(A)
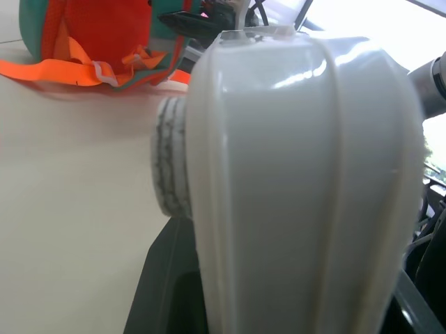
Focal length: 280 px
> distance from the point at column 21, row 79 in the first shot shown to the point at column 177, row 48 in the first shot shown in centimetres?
Measured point to point, the point at column 21, row 79 in the first shot shown and the point at column 177, row 48 in the first shot shown are 15.8 cm apart.
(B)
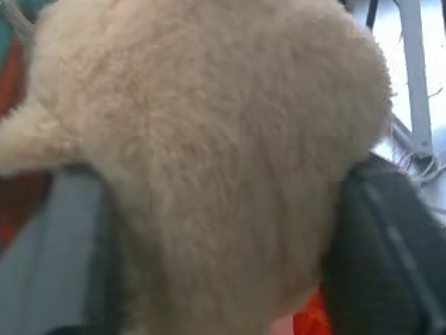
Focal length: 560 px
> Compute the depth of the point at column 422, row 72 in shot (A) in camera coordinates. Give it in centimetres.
The point at column 422, row 72 in shot (A) has a depth from the camera of 34.2 cm.
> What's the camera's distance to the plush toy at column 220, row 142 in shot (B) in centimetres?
The estimated depth of the plush toy at column 220, row 142 in shot (B) from the camera is 7.8 cm.
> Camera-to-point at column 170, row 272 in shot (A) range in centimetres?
The estimated depth of the point at column 170, row 272 in shot (A) from the camera is 5.9 cm.
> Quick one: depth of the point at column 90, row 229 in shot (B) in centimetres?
Looking through the camera, the point at column 90, row 229 in shot (B) is about 7.0 cm away.
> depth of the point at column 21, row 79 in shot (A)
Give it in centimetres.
The distance between the lens and the point at column 21, row 79 in shot (A) is 24.6 cm.
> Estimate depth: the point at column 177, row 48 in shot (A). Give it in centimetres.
Measured from the camera, the point at column 177, row 48 in shot (A) is 31.5 cm away.
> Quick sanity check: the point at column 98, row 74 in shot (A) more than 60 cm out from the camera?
no
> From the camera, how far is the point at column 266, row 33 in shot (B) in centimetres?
The point at column 266, row 33 in shot (B) is at a depth of 8.2 cm.
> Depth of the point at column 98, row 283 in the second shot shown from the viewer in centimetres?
The scene depth at the point at column 98, row 283 in the second shot shown is 6.6 cm.
